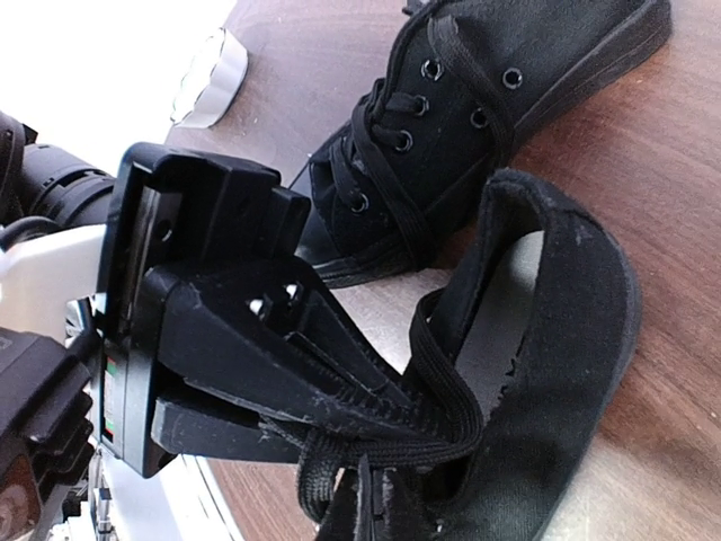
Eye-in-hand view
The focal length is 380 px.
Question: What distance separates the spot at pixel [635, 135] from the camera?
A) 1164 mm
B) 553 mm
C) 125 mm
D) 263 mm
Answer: C)

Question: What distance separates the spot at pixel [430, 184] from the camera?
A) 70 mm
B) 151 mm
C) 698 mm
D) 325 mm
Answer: B)

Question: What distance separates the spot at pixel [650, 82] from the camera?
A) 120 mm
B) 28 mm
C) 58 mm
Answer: A)

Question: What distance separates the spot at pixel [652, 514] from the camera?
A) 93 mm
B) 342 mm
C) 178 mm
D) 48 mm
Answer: A)

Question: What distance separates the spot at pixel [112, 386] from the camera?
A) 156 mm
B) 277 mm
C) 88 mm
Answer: C)

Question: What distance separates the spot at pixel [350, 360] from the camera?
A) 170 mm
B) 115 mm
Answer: B)

